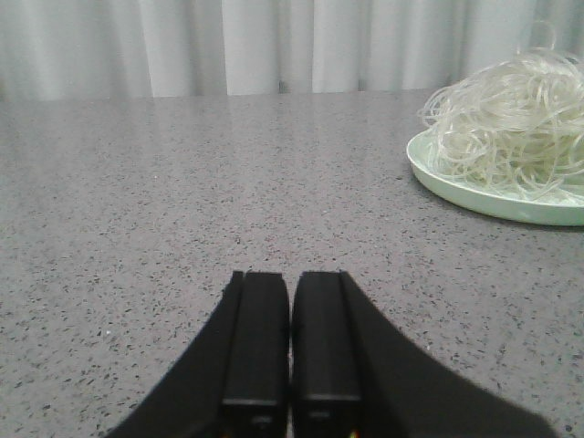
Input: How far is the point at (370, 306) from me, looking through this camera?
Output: 96 millimeters
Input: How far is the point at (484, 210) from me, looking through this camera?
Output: 309 millimeters
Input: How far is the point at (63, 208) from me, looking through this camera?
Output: 347 millimeters
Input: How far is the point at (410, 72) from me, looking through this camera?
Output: 681 millimeters
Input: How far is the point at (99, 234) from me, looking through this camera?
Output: 310 millimeters
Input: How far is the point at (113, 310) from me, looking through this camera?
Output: 235 millimeters
